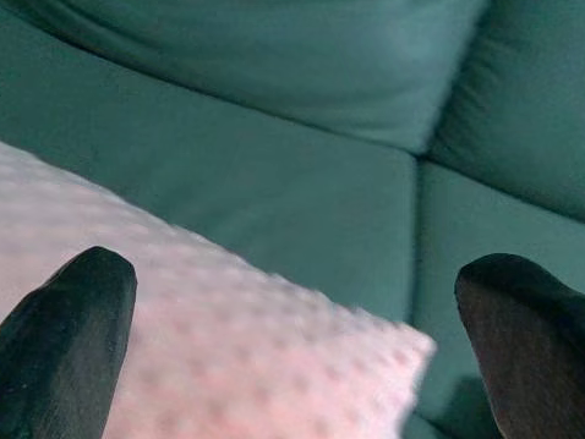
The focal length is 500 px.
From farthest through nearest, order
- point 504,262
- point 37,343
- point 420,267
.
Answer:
point 420,267 → point 504,262 → point 37,343

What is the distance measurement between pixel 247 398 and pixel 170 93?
0.36m

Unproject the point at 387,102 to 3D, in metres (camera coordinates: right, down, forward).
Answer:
(0.094, -0.118, 0.515)

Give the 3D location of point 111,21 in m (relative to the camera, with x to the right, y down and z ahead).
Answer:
(-0.171, -0.187, 0.463)

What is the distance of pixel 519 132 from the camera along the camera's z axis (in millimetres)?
515

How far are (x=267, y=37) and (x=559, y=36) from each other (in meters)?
0.28

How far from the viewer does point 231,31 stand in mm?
464

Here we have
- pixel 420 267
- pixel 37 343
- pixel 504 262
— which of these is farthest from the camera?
pixel 420 267

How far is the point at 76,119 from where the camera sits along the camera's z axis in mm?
417

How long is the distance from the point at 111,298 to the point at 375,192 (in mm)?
412

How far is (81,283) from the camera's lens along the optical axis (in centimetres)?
7.9

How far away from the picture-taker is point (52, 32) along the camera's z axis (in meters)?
0.48

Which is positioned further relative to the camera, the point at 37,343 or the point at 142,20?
the point at 142,20

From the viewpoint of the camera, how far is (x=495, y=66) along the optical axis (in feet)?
1.69

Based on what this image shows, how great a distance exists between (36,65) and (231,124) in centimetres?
19.1

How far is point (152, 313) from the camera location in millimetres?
209

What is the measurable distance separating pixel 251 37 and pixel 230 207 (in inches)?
6.86

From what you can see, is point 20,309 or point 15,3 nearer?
point 20,309

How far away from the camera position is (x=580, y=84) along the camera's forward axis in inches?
19.43

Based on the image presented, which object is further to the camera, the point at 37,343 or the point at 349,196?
the point at 349,196

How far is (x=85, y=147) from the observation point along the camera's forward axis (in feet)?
1.30

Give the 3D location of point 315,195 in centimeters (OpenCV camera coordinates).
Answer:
(1.9, -2.1, 44.6)

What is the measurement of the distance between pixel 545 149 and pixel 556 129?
2.1 centimetres
